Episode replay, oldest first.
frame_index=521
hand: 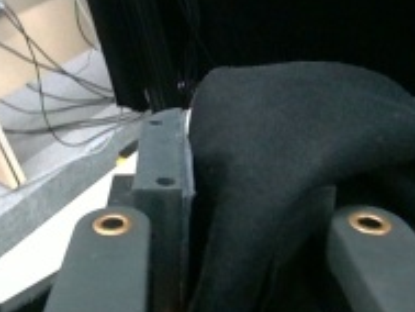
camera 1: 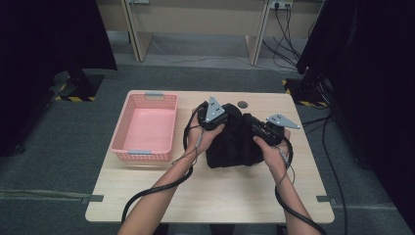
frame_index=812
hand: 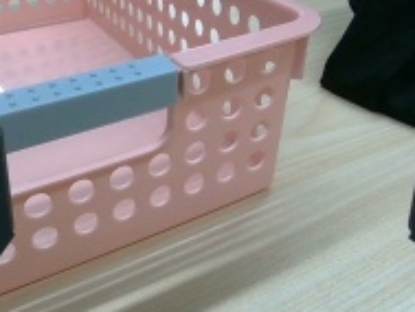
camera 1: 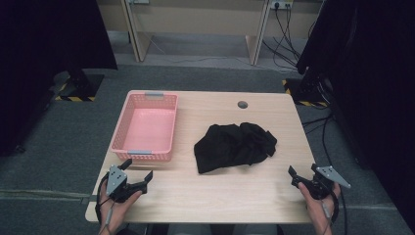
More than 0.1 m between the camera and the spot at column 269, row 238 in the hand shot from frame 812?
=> yes
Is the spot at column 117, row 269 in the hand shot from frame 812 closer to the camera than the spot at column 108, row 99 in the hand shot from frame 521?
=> yes
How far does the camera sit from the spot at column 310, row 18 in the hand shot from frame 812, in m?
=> 0.17
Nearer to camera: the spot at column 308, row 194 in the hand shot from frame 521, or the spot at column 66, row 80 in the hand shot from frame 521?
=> spot at column 308, row 194 in the hand shot from frame 521
